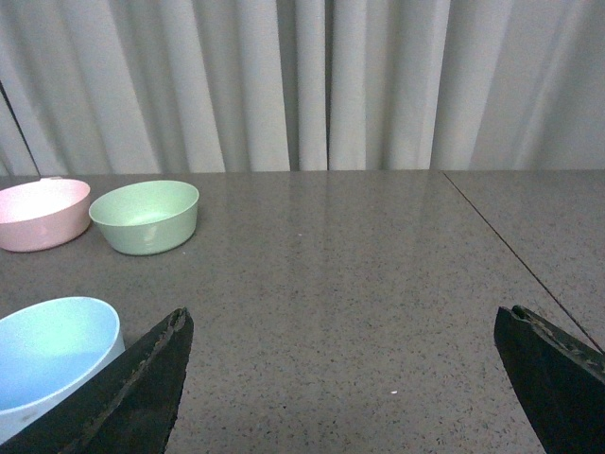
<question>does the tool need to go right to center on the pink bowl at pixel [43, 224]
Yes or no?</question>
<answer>no</answer>
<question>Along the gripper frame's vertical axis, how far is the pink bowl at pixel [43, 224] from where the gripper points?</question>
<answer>You'd move 0.123 m down.</answer>
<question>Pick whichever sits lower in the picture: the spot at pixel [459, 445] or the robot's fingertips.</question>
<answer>The spot at pixel [459, 445] is lower in the picture.</answer>
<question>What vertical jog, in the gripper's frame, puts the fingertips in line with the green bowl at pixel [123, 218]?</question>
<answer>The gripper should go 0.145 m down.</answer>
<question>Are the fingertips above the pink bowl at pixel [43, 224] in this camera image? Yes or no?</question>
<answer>No.</answer>
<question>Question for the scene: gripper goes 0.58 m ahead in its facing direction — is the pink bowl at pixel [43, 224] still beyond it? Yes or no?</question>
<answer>no</answer>
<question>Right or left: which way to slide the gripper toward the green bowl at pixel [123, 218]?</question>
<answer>The green bowl at pixel [123, 218]? left.</answer>
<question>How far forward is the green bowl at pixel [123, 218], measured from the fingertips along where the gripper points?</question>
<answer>About 0.326 m along the axis.</answer>
